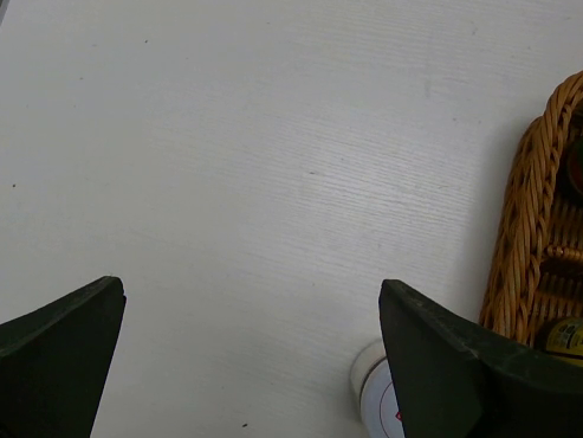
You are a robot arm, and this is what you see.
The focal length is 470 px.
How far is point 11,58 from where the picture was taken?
0.397 meters.
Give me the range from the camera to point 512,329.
0.280 meters.
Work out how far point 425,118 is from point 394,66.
0.049 meters.
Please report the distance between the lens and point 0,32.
0.403 meters.
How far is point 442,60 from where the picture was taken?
0.375 meters.
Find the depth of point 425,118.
0.368 meters.
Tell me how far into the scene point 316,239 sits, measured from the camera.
0.355 meters.
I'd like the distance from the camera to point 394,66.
0.376 meters.
